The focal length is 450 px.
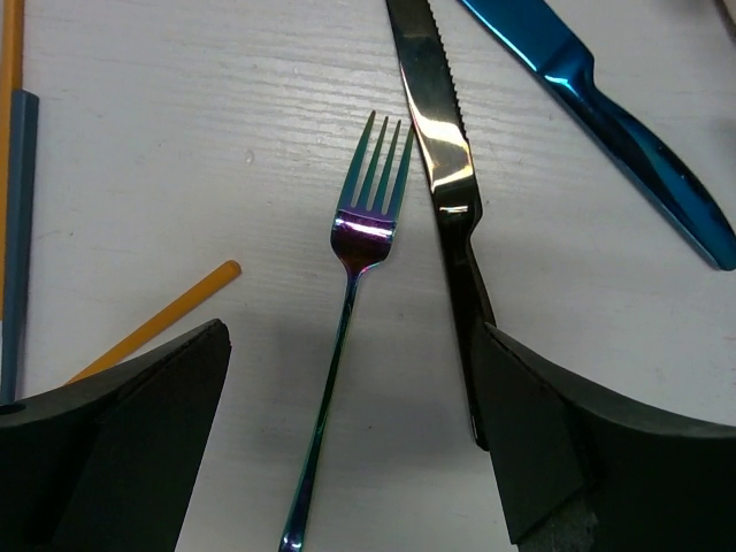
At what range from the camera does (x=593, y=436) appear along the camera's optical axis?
71 mm

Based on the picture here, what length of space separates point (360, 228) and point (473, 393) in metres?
0.087

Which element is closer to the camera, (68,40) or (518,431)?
(518,431)

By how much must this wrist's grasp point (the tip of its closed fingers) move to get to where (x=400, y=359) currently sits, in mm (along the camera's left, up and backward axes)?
(-20, -17, -46)

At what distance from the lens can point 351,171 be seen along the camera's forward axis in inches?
7.08

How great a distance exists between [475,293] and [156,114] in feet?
0.483

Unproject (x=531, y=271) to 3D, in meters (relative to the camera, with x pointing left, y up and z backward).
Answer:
(-0.068, 0.005, -0.187)

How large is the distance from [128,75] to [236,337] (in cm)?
11.4

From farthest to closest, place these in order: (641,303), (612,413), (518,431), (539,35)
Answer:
(641,303), (539,35), (518,431), (612,413)

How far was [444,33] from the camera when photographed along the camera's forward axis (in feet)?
0.559

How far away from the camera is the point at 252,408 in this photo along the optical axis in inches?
7.93

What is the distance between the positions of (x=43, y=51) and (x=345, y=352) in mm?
170

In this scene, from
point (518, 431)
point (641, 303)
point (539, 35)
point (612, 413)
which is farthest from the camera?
point (641, 303)

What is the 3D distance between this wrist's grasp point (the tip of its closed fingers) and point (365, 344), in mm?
46

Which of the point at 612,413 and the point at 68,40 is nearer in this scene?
the point at 612,413

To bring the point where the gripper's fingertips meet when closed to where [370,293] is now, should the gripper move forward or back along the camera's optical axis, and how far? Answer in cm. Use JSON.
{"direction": "forward", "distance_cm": 4.1}

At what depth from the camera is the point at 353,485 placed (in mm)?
208

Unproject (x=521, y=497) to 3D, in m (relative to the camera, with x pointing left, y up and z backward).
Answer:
(-0.035, -0.049, -0.103)

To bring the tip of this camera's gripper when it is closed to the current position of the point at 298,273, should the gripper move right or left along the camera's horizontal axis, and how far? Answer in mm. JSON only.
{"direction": "left", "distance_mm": 23}

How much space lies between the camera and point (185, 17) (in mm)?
171

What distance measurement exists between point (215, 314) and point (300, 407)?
0.056 m

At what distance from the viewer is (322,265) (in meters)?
0.188

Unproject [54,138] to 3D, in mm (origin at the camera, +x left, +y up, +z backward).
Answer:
(127, 59, -181)

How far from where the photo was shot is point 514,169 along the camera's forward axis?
17.9cm

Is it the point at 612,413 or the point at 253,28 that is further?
the point at 253,28

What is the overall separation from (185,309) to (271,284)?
3.9 cm

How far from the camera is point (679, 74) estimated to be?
0.562 ft
